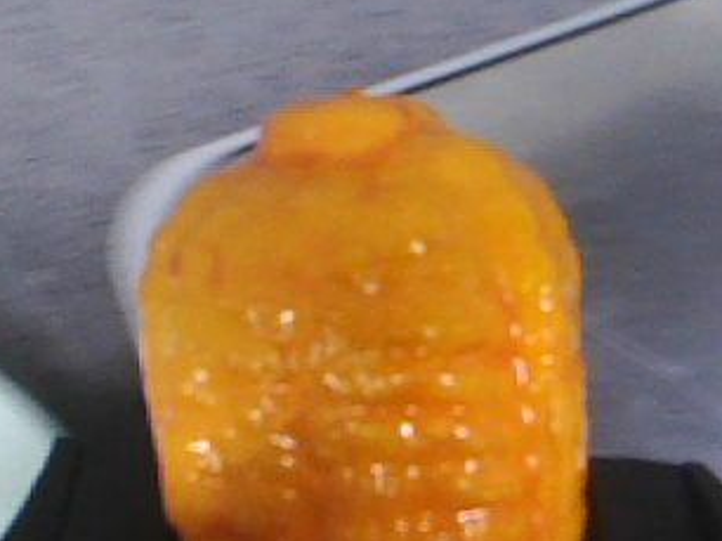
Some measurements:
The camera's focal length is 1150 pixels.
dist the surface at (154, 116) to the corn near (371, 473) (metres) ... 0.158
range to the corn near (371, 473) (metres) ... 0.092
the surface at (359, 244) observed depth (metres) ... 0.094
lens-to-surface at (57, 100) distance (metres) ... 0.235
